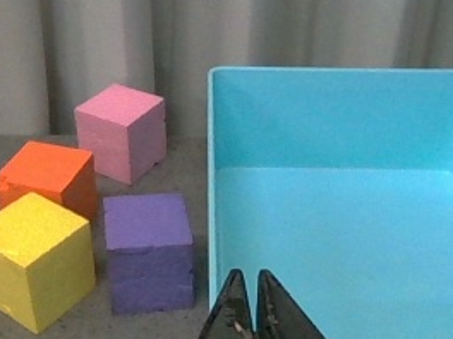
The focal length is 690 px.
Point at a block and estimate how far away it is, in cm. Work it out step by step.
Pixel: (31, 250)
Edge pixels: (1, 209), (68, 308)
Size in the image = √((68 − 1)² + (308 − 209)²) = 120 px
Physical size ≈ 8.3 cm
Distance from the camera = focal length × physical size / size in the image = 690 × 8.3 / 120 = 47.7 cm
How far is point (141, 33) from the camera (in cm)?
65.1
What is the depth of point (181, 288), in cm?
47.2
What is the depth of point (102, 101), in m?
0.63
